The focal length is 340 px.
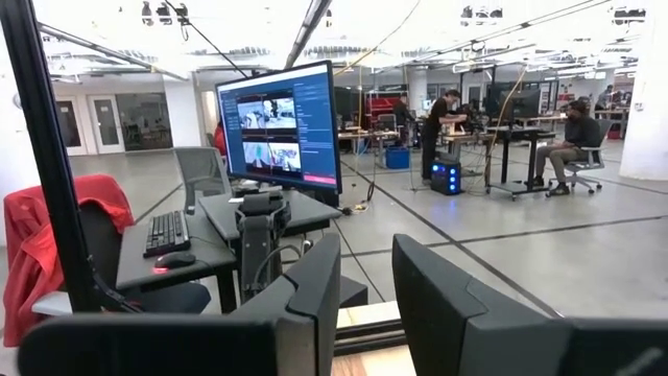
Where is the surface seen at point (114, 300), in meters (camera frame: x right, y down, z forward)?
(-0.423, 0.214, 0.644)

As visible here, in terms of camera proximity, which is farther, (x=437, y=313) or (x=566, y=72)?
(x=566, y=72)

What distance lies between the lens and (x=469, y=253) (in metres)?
3.21

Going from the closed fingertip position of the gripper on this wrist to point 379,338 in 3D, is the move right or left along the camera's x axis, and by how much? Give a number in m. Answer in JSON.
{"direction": "right", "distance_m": 0.098}

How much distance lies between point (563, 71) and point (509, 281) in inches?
165.68

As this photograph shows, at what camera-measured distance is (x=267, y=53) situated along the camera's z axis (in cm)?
496.4

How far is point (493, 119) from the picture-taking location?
4.82m

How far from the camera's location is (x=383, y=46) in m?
5.27

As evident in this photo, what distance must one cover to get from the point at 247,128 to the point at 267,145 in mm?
142

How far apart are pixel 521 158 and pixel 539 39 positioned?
1802mm

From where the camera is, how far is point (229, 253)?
1.19 m

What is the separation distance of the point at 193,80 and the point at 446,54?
12.999 ft

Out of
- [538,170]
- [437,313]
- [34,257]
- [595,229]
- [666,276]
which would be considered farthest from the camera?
[538,170]

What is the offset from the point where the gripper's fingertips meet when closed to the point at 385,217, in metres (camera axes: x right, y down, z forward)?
(0.639, 0.344, 4.133)

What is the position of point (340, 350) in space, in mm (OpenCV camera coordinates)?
(16, 371, 773)

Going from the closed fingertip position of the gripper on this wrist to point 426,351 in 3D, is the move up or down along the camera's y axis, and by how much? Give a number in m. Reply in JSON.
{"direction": "down", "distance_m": 0.018}

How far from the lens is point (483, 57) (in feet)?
17.34

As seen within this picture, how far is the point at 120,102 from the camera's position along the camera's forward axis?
16.251ft

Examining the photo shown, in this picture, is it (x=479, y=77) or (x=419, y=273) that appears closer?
(x=419, y=273)

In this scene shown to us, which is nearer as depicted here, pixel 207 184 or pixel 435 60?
pixel 207 184

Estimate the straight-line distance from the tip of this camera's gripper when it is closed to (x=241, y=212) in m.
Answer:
0.48

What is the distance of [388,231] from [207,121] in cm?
337.4

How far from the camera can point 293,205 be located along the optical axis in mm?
1481

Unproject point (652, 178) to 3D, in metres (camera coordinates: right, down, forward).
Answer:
(4.591, -0.154, 4.815)

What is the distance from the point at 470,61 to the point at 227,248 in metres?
5.34

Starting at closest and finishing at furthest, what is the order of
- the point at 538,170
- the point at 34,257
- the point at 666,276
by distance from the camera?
the point at 34,257, the point at 666,276, the point at 538,170

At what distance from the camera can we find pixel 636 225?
367.1 cm
